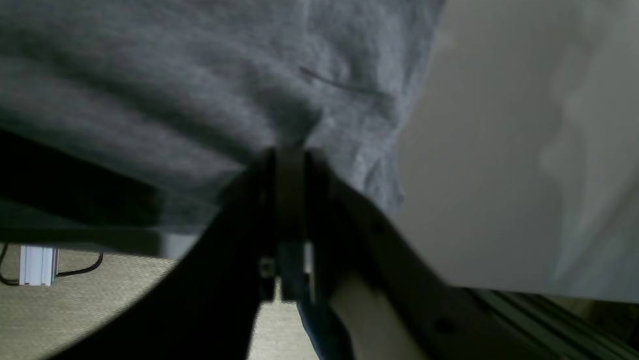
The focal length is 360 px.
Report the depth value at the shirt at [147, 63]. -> That's 12.9 centimetres.
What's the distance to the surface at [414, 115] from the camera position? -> Maybe 21.1 centimetres.
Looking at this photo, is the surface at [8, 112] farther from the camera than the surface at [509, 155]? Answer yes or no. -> no
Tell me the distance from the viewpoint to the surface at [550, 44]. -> 23.4 centimetres.
